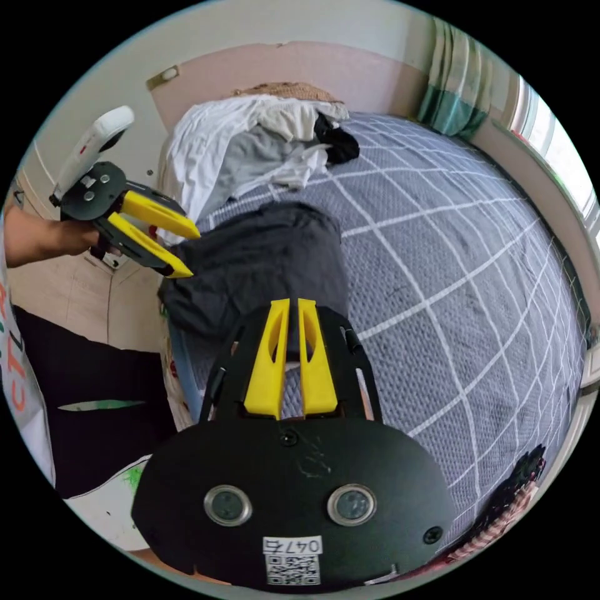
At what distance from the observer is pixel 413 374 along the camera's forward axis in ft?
0.802

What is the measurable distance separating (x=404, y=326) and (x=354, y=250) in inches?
6.77

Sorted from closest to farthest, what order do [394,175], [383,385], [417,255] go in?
[383,385] < [417,255] < [394,175]

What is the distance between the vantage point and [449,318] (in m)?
0.268

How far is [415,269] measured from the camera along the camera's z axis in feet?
1.006

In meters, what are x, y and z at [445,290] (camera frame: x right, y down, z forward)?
(0.300, -0.025, 0.288)

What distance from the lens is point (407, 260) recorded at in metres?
0.314

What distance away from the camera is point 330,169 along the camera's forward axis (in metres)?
0.423

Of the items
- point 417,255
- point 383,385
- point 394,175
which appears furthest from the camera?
point 394,175

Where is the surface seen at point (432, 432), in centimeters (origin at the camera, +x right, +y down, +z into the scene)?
(23.4, 23.0, 20.3)

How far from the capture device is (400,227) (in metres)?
0.343

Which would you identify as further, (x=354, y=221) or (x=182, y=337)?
(x=354, y=221)

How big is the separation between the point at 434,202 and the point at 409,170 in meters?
0.170

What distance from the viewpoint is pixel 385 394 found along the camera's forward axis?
0.781 feet

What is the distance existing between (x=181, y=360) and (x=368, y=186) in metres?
0.599

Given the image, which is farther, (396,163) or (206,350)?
(396,163)

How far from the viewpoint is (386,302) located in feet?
0.947

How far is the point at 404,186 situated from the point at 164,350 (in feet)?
2.441

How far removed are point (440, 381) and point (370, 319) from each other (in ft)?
0.588

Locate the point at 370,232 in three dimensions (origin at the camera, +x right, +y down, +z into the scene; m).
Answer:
(0.151, -0.152, 0.340)

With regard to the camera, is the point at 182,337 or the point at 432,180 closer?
the point at 182,337

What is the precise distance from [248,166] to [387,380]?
594 mm

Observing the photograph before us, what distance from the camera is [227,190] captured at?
375 millimetres
